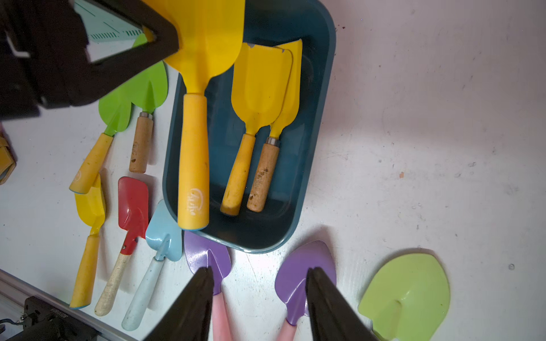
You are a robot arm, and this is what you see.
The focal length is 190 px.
In standard image coordinates, where y grows downward, which of the yellow plastic shovel at pixel x=262, y=63 or the narrow all-yellow shovel at pixel x=90, y=203 has the larger y value?
A. the yellow plastic shovel
B. the narrow all-yellow shovel
B
Suppose the robot spins its wrist half a turn around the camera's viewing axis. Would the narrow all-yellow shovel at pixel x=90, y=203 then appear right or left of the yellow plastic shovel at pixel x=262, y=63?
A. left
B. right
B
Is the narrow all-yellow shovel at pixel x=90, y=203 less or more of a hazard to an arm working on the right side of the view than to one on the left?
A. more
B. less
B
Would it be a mistake to describe the yellow plastic shovel at pixel x=262, y=63 as being to the right of the lime-green shovel at pixel x=404, y=303 in this photo?
A. yes
B. no
A
If a horizontal line swept down the image from its top edge, which would it touch first, the lime-green shovel at pixel x=404, y=303 or the narrow all-yellow shovel at pixel x=90, y=203?
A. the lime-green shovel
B. the narrow all-yellow shovel
B
